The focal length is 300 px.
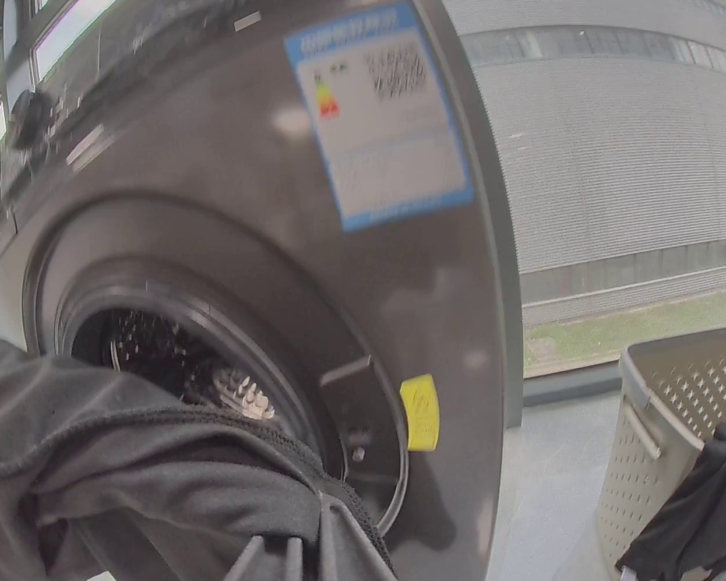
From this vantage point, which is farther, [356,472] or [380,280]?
[356,472]

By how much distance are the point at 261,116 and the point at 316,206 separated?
5.7cm

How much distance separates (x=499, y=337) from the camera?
16.3 cm

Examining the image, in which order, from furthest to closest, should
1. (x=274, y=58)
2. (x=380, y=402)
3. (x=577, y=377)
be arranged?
(x=577, y=377), (x=380, y=402), (x=274, y=58)

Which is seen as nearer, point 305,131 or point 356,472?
point 305,131

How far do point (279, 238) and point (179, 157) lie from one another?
3.18 inches

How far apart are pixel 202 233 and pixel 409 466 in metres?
0.21

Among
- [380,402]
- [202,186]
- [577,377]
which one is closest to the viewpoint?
[202,186]

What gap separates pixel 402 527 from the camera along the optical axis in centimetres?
21.1

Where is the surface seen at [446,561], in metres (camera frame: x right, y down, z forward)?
(0.093, 0.251, 0.220)

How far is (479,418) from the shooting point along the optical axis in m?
0.18

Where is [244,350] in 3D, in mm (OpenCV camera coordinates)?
(-79, 40, 190)

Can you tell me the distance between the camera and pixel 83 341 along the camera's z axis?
23.2 cm

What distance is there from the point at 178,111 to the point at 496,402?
0.26 meters

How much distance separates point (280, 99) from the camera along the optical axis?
142 mm

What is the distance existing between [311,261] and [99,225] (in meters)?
0.18

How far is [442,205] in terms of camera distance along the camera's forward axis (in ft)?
0.49

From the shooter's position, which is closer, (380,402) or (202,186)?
(202,186)

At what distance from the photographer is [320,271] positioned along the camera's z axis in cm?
16.5

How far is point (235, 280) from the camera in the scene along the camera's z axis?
0.591ft

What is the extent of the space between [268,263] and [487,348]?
13.3cm

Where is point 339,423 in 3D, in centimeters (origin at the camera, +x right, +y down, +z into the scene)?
(-1.4, 9.3, 19.8)

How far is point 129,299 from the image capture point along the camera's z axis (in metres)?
0.19
